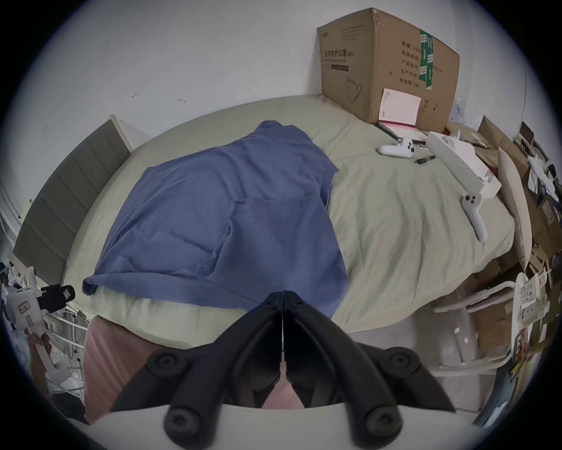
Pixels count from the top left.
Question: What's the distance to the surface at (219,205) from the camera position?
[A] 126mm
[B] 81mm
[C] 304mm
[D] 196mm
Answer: [C]

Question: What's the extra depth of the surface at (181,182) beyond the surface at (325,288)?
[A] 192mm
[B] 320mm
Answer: [A]

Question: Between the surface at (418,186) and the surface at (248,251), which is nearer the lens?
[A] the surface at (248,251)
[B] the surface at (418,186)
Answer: [A]

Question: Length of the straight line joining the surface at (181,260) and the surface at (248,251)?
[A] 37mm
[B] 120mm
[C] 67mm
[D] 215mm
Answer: [B]

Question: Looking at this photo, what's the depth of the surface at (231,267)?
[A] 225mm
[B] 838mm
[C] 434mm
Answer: [A]

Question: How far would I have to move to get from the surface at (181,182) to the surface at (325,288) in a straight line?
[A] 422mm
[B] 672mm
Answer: [A]

